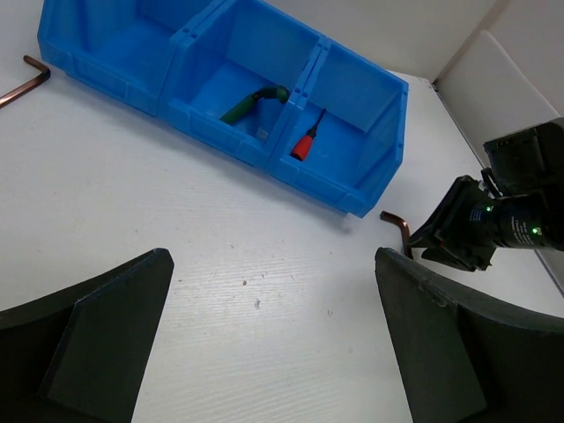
Q: How far is it, along the gripper's heading, from the fingertips to the red screwdriver? Report lengths in inches. Roughly is fine. Use a full sentence.
A: The approach-axis offset between the TCP and the red screwdriver is 12 inches.
Q: Work out how far left or right the brown L-shaped hex key at (14, 94) is from the claw. Report lengths in inches. Roughly is fine. Use a full sentence.
A: The left/right displacement of the brown L-shaped hex key at (14, 94) relative to the tool tip is 12 inches to the left.
Q: Gripper needs to go left or right to reach the red screwdriver? Use a full sentence.
A: In this image, the red screwdriver sits on the gripper's right.
